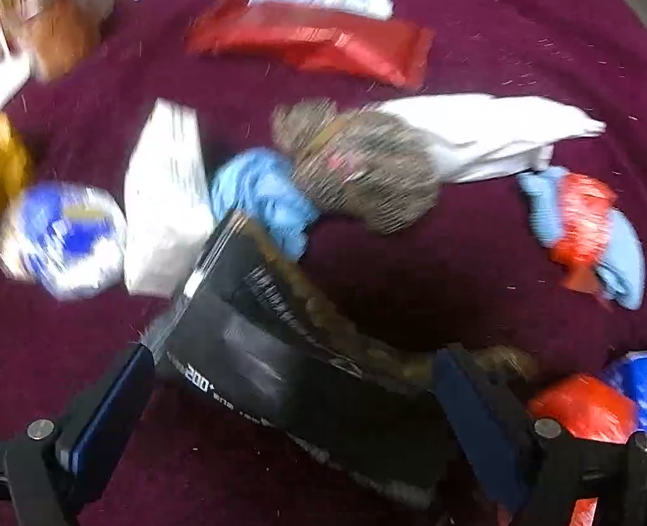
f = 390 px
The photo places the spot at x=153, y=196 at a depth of 14.2 cm.
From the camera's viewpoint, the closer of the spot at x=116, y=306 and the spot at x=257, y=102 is the spot at x=116, y=306.
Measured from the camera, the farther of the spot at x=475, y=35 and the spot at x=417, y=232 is the spot at x=475, y=35.
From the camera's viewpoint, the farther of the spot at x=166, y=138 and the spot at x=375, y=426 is the spot at x=166, y=138.
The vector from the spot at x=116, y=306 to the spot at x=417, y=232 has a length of 14.9 cm.
